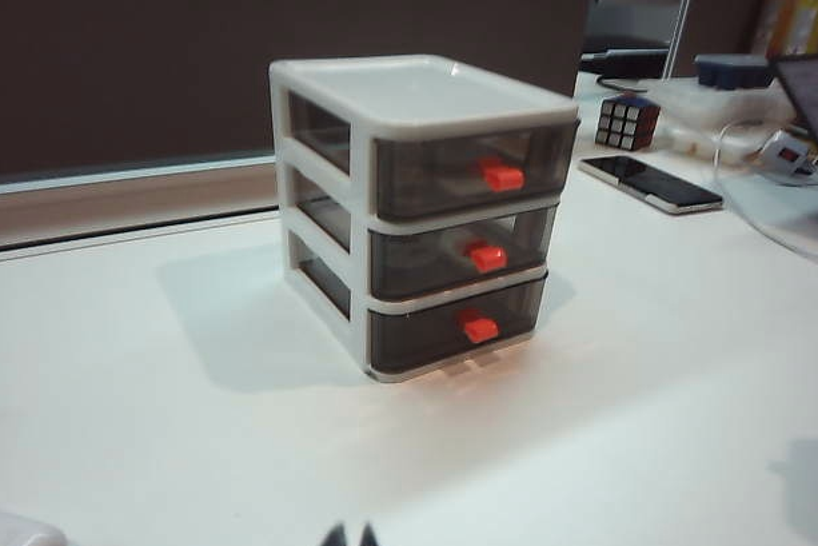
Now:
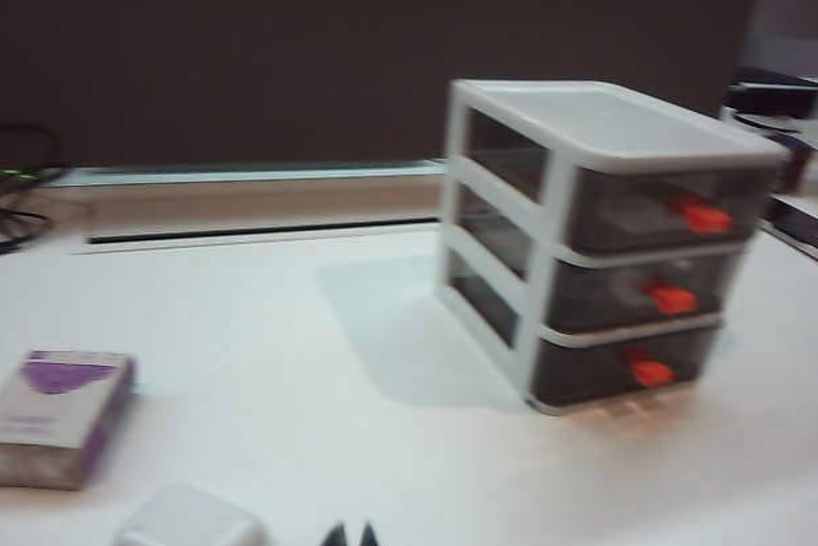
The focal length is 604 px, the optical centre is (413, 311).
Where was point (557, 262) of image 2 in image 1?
[370, 233]
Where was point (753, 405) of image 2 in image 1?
[586, 351]
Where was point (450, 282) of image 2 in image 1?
[296, 266]
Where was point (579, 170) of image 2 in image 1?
[374, 140]
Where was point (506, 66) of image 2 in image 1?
[354, 44]
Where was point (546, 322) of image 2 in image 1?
[370, 293]
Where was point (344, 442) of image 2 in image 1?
[175, 437]
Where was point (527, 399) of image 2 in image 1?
[367, 371]
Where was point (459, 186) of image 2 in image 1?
[290, 169]
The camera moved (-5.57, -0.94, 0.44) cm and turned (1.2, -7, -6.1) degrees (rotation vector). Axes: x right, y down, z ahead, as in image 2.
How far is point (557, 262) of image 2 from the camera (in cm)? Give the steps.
Match in image 1: (370, 233)
Lens distortion: small
Corrected for the turn = (370, 233) rotated by (-1.2, 7, 6.1) degrees = (452, 246)
Parallax in x = 452 - 557 = -105 px
Pixels from centre = 452 - 413 = 39 px
Depth = (focal length × move right - pixels from centre × move ahead) / parallax = (604 × (-5.57) - 39 × 0.44) / (-105) = (-3364.28 - 17.16) / (-105) = -3381.44 / (-105) = 32.2 cm
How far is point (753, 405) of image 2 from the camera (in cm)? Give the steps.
Match in image 1: (586, 351)
Lens distortion: small
Corrected for the turn = (586, 351) rotated by (-1.2, 7, 6.1) degrees = (663, 389)
Parallax in x = 663 - 753 = -90 px
Pixels from centre = 663 - 413 = 250 px
Depth = (focal length × move right - pixels from centre × move ahead) / parallax = (604 × (-5.57) - 250 × 0.44) / (-90) = (-3364.28 - 110) / (-90) = -3474.28 / (-90) = 38.6 cm
